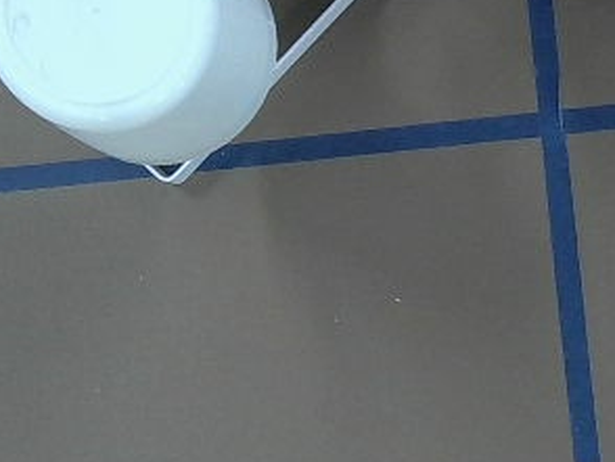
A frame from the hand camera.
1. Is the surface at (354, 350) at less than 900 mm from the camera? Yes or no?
Yes
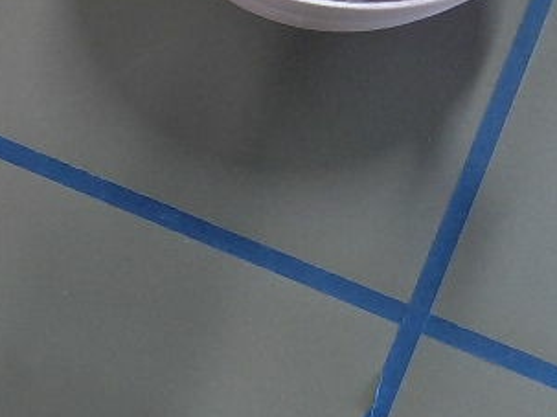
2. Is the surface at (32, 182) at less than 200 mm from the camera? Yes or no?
No
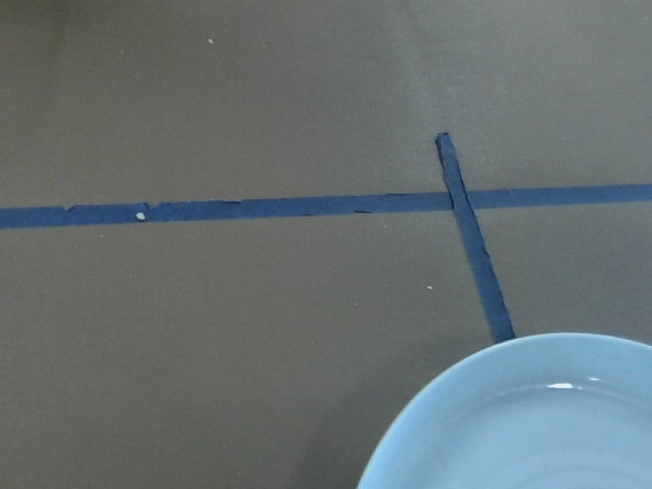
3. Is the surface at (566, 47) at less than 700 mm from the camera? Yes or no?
Yes
